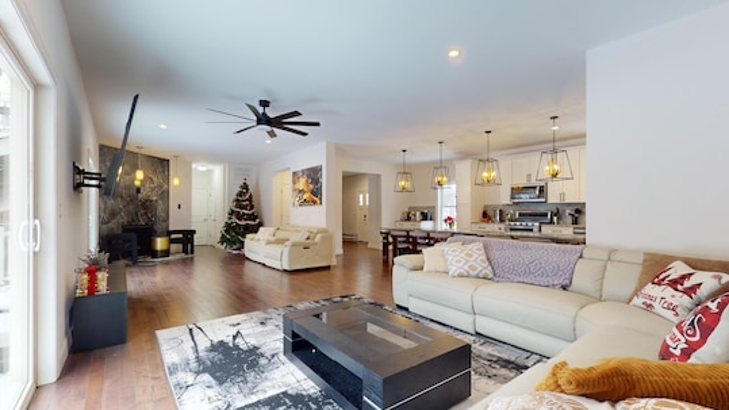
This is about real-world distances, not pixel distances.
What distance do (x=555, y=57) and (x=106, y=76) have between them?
484cm

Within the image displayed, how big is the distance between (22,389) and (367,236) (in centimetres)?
923

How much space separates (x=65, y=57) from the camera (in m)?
2.60

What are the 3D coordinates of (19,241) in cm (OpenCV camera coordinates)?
(-203, 22, 192)

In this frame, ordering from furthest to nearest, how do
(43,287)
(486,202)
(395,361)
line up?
(486,202) > (43,287) > (395,361)

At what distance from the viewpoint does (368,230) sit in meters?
10.6

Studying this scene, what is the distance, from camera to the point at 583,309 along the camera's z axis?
2374 millimetres

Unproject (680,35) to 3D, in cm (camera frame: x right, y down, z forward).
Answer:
(262, -140, 279)

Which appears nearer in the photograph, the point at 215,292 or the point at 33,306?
the point at 33,306

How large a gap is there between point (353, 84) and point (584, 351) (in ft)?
11.4

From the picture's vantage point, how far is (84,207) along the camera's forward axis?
394 centimetres

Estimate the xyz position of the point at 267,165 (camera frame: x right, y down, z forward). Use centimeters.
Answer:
(-305, -122, 1031)

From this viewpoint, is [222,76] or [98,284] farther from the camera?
[222,76]

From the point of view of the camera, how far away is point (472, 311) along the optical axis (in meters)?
2.97

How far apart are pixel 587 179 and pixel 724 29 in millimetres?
1435

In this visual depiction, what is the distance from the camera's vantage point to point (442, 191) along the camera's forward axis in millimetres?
9578

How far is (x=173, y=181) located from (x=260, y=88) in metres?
6.24

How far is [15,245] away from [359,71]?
317 cm

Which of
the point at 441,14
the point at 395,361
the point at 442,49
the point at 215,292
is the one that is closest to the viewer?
the point at 395,361

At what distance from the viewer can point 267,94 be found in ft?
14.0

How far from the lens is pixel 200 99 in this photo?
445 cm

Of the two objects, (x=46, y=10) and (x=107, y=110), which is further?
(x=107, y=110)

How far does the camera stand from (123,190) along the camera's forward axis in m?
7.84
